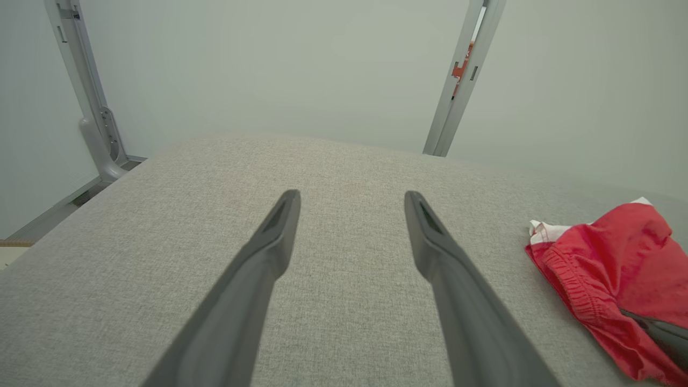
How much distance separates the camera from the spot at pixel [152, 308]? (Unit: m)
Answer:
about 0.188m
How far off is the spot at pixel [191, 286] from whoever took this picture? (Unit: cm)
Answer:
about 20.5cm
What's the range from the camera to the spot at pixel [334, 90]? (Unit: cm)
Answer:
about 71.6cm
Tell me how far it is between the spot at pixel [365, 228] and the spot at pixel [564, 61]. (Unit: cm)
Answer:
about 73.2cm
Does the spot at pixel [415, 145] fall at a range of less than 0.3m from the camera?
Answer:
no
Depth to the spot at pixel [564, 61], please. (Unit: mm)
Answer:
about 635mm
